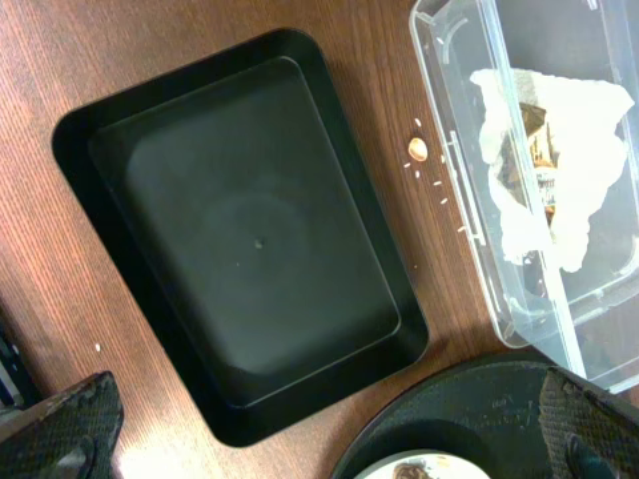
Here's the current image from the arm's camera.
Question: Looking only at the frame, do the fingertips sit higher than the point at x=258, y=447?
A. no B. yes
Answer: B.

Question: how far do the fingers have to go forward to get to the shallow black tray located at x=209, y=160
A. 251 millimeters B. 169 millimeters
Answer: A.

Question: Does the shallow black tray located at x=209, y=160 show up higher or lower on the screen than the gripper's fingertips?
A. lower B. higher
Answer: B.

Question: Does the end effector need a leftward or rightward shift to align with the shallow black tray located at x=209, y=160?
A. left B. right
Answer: A.

